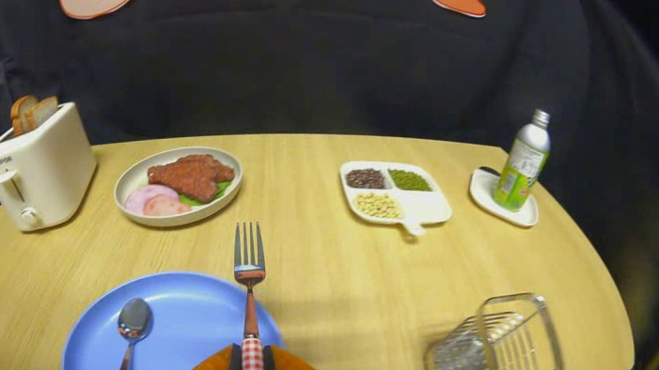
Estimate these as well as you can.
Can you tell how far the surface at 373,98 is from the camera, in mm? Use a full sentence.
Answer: The camera is separated from the surface at 373,98 by 721 millimeters.
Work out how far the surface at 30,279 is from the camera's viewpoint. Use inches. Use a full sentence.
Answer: The depth of the surface at 30,279 is 10 inches.
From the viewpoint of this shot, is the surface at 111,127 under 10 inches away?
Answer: No
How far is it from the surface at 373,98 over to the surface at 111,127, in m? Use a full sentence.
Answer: The estimated distance from the surface at 111,127 to the surface at 373,98 is 0.71 meters.
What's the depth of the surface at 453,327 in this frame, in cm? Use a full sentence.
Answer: The surface at 453,327 appears at a camera distance of 28 centimeters.
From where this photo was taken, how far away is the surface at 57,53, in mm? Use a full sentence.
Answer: The surface at 57,53 sits 530 millimeters from the camera.
